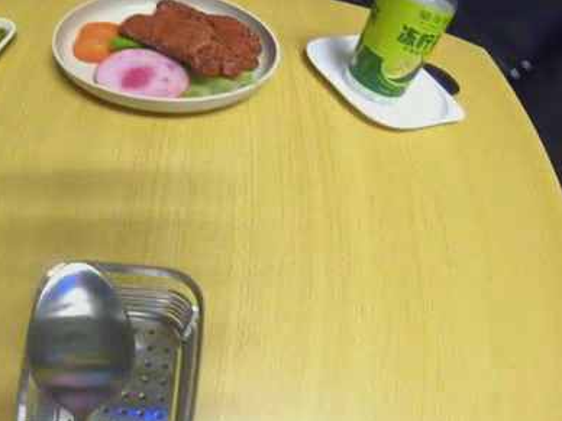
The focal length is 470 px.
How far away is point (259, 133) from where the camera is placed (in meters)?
0.41

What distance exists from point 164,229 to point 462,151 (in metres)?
0.33

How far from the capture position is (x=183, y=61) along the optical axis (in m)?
0.40

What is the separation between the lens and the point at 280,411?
0.28 metres

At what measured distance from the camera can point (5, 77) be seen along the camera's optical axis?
391 millimetres

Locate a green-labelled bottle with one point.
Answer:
(403, 22)

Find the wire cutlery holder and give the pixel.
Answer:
(162,369)

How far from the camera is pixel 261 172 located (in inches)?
14.95

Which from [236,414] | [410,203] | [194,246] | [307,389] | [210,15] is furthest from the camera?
[210,15]

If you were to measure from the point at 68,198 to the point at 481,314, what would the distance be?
1.120ft

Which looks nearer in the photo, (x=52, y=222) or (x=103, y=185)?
(x=52, y=222)

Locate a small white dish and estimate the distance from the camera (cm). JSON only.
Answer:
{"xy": [414, 113], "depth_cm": 46.1}

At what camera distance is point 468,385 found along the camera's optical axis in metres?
0.33

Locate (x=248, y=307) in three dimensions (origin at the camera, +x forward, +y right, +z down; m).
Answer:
(0.309, -0.021, 0.073)

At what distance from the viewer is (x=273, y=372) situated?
28.8cm

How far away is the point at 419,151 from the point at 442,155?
0.03 meters

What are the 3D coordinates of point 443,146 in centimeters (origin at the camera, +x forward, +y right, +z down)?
(46.3, 17.0, -8.1)

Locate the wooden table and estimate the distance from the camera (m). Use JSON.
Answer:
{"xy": [336, 268], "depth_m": 0.346}

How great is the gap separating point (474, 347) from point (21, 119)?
42.7 cm

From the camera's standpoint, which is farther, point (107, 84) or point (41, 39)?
point (41, 39)

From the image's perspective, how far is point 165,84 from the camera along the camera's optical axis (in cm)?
39.1

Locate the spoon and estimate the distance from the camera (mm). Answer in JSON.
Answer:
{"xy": [80, 349], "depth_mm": 127}
